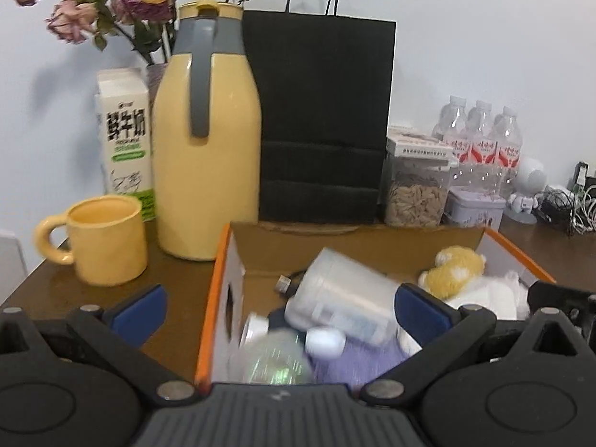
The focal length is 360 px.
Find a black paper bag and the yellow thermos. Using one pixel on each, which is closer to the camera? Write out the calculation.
Black paper bag: pixel (322, 118), depth: about 52.5 cm
Yellow thermos: pixel (207, 170), depth: about 39.8 cm
Compare the depths: 39.8 < 52.5
Closer: yellow thermos
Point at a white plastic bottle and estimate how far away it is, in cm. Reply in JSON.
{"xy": [341, 295], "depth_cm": 26.0}
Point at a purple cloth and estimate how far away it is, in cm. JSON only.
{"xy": [351, 367], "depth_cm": 23.6}
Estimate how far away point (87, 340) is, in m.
0.074
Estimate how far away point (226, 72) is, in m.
0.385
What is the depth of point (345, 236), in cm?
39.4
